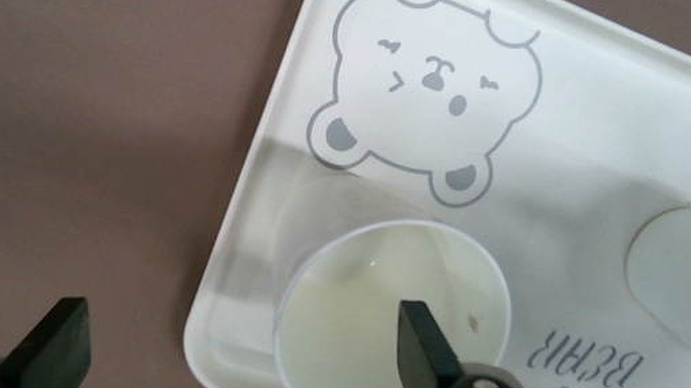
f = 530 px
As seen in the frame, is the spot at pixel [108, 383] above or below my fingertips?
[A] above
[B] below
B

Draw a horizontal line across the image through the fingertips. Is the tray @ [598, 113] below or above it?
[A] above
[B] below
A

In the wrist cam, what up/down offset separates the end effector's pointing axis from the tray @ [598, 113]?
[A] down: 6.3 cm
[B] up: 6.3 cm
B

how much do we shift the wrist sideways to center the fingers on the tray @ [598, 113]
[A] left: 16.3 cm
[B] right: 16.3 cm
B

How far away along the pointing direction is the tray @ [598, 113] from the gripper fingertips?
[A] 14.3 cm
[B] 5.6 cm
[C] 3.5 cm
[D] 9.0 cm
D

